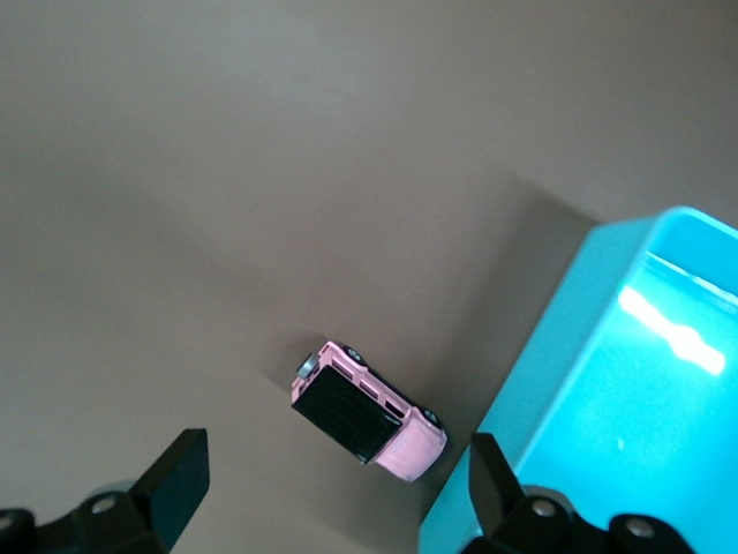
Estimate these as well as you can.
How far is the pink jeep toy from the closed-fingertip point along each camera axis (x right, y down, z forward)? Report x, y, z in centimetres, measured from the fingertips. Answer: (-1.2, 2.1, 15.1)
